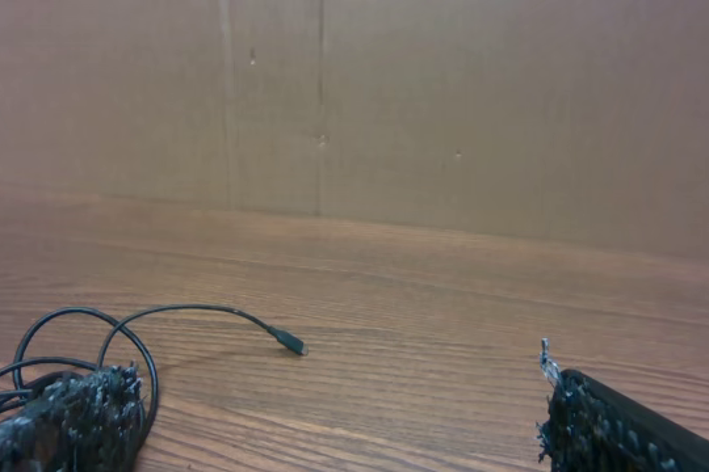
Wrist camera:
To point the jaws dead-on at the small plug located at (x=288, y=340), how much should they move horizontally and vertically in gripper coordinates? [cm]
5.4 cm left / 17.4 cm down.

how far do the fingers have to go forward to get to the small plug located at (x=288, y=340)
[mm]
About 236 mm.

